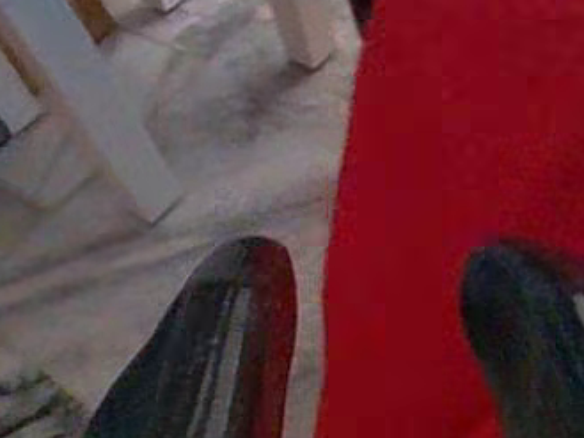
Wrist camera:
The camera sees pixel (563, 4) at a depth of 20.1 cm.
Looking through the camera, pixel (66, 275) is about 76.9 cm away.
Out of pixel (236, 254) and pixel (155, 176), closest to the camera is pixel (236, 254).
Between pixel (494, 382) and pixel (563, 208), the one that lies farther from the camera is pixel (563, 208).
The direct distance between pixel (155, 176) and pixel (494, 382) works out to 67.9 cm.
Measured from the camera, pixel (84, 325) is 72.8 cm away.
